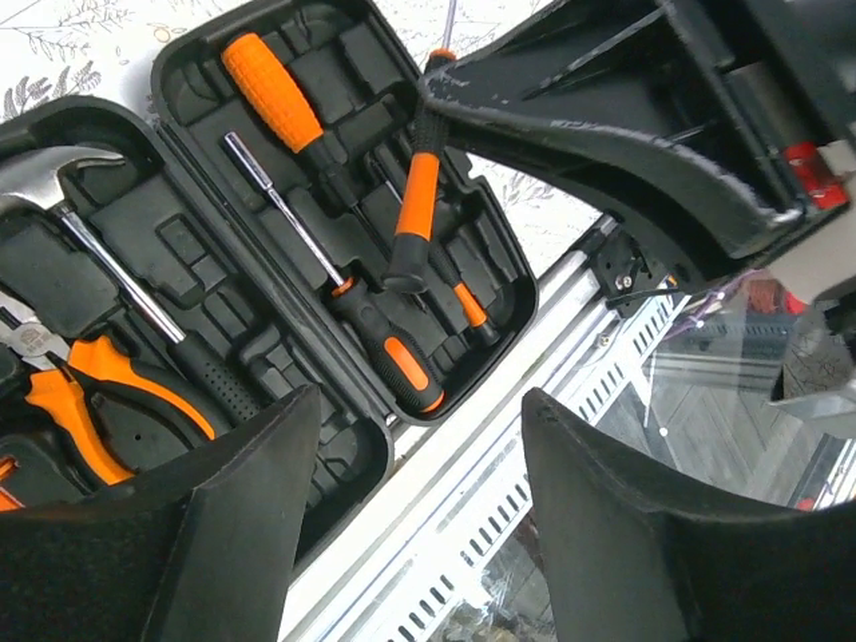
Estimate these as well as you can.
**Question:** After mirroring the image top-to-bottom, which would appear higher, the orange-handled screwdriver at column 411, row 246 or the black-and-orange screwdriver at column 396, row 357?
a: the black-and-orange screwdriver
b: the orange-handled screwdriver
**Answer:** a: the black-and-orange screwdriver

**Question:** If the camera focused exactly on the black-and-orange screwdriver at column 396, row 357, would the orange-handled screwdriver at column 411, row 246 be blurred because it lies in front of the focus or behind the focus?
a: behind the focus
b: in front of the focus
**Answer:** b: in front of the focus

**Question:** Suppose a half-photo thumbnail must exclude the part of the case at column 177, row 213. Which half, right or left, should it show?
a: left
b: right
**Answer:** b: right

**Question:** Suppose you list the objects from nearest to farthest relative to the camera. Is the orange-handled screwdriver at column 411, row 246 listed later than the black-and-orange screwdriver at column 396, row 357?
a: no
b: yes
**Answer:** a: no

